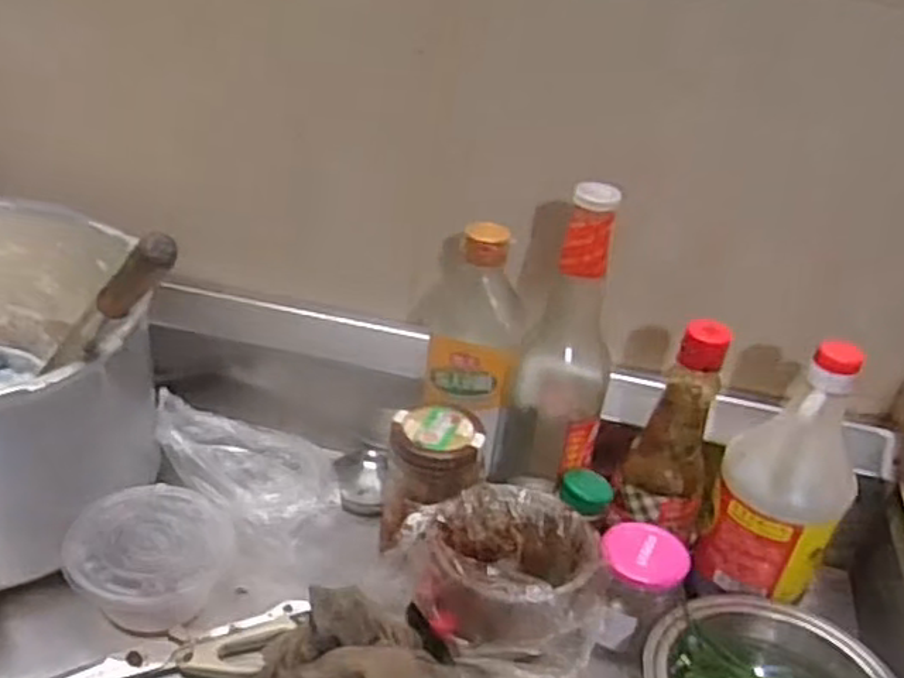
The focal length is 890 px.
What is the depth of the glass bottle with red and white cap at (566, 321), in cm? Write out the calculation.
Endpoints: (604, 183), (539, 483)
Actual span: about 22.4 cm
Span in the image = sqrt((604 - 539)^2 + (483 - 183)^2) = 307 px
Depth = focal length * actual span / span in the image = 890 * 22.4 / 307 = 64.9 cm
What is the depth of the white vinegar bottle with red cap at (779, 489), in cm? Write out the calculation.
Endpoints: (829, 340), (754, 596)
Actual span: about 18.4 cm
Span in the image = sqrt((829 - 754)^2 + (596 - 340)^2) = 267 px
Depth = focal length * actual span / span in the image = 890 * 18.4 / 267 = 61.3 cm
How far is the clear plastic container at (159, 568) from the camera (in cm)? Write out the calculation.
Endpoints: (61, 556), (236, 556)
Actual span: about 12.5 cm
Span in the image = 236 - 61 = 175 px
Depth = focal length * actual span / span in the image = 890 * 12.5 / 175 = 63.6 cm
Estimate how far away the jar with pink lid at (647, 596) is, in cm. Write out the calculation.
Endpoints: (639, 522), (633, 660)
Actual span: about 9.9 cm
Span in the image = sqrt((639 - 633)^2 + (660 - 522)^2) = 138 px
Depth = focal length * actual span / span in the image = 890 * 9.9 / 138 = 63.8 cm
